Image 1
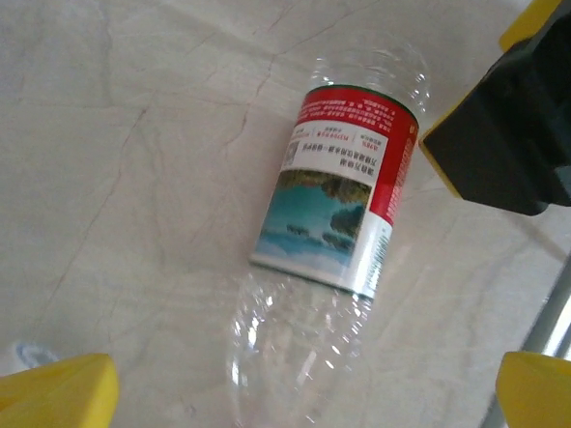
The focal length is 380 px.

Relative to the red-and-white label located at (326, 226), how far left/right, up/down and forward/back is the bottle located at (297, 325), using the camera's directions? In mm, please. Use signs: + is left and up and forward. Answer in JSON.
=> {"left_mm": 14, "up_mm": -56, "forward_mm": 53}
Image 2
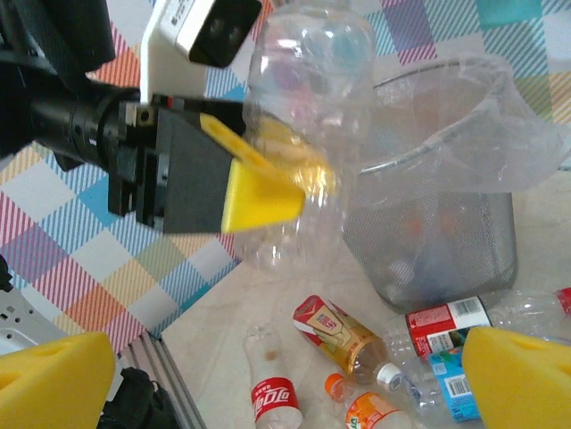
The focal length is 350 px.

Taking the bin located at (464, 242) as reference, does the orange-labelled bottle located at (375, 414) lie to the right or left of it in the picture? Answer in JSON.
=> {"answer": "left"}
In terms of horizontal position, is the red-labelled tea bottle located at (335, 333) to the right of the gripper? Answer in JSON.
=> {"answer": true}
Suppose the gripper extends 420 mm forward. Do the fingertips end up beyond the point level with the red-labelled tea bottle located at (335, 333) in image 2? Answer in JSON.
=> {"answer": true}
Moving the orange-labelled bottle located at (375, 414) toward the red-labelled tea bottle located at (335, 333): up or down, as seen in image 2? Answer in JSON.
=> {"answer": "up"}
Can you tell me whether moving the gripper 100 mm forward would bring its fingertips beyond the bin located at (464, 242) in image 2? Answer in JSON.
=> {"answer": false}
